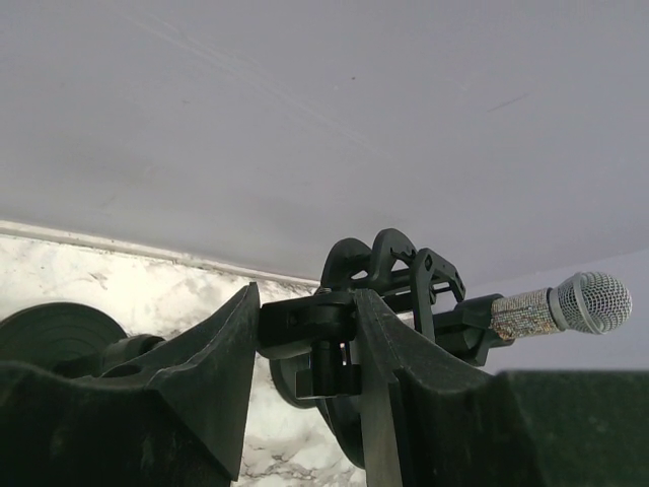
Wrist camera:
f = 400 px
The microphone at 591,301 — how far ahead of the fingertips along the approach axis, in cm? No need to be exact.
Estimated 8 cm.
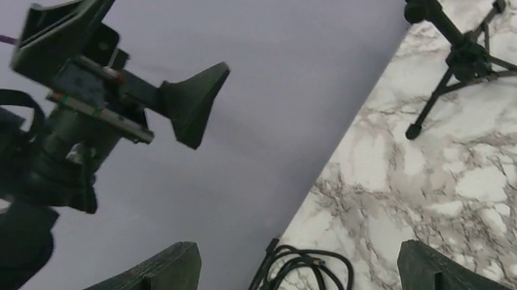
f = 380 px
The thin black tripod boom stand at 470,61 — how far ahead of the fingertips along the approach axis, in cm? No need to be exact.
Estimated 28 cm.
